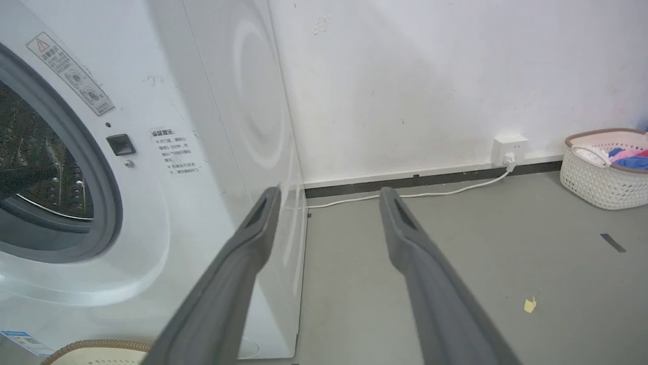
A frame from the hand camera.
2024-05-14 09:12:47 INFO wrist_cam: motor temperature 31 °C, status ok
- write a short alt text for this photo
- A robot gripper points toward a white wall and grey floor, with a front-loading washing machine on the left and a basket on the right.
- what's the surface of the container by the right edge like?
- It has a woven-looking surface dotted with small holes.
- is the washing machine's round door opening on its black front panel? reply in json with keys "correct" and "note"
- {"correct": false, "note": "the front panel with the round opening is white, not black"}
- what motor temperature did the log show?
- 31 °C
- With the yellow scrap at x=530, y=304 as zero, what's the depth of the wall socket at x=509, y=145, in cm?
- ~27.6 centimeters
